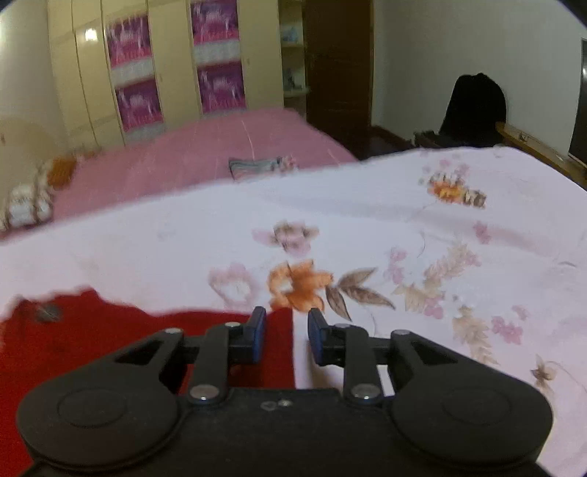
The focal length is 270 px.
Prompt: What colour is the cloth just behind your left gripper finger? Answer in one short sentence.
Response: It is red.

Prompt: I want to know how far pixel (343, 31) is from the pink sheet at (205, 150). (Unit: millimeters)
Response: The real-world distance between pixel (343, 31) and the pink sheet at (205, 150) is approximately 2390 millimeters.

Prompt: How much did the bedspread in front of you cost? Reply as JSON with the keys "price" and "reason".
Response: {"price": null, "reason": "I can't tell what it cost from a photo."}

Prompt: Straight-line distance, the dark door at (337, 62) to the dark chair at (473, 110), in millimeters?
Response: The direct distance between the dark door at (337, 62) and the dark chair at (473, 110) works out to 1632 millimeters.

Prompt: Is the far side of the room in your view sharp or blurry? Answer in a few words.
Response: Somewhat blurry.

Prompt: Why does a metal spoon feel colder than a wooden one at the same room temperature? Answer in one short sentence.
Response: Metal conducts heat away from your hand faster than wood does.

